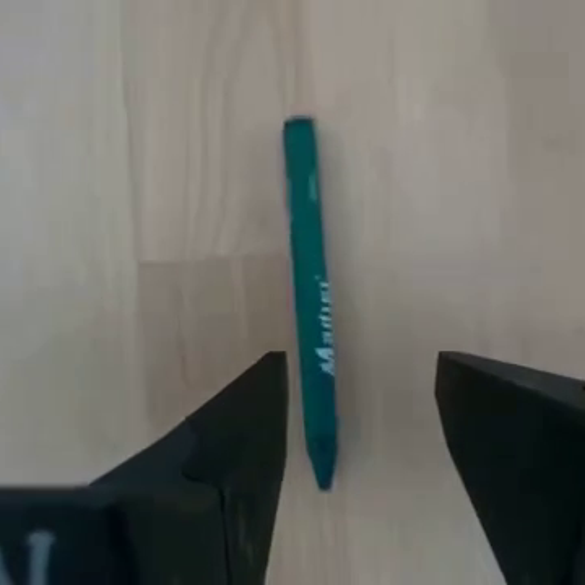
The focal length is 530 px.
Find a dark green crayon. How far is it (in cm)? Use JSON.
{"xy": [312, 301], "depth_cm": 13.0}
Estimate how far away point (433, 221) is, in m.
0.13
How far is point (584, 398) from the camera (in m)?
0.07
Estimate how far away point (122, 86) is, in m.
0.14
